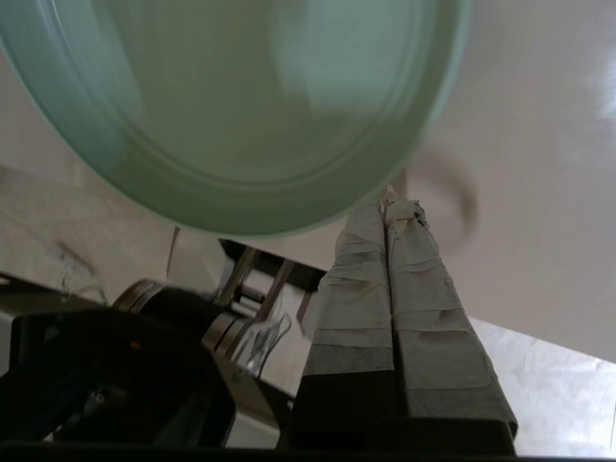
- The spot at pixel 135,182 is how far from the camera, in cm? No need to be exact.
- 23 centimetres
- What is the depth value of the spot at pixel 267,431, in cm? No need to be exact.
- 42 centimetres
- Roughly how far is the spot at pixel 11,428 from the spot at pixel 135,182 in the actual scene, in cm? No need to be exact.
- 30 centimetres
- Can you tell how far the spot at pixel 38,388 is from the camera, in cm? No need to be exact.
- 41 centimetres
- What distance separates the spot at pixel 133,188 from the camera, in cm? No need to be exact.
- 23 centimetres
- What is the depth value of the spot at pixel 11,428, in cm? No need to be exact.
- 38 centimetres
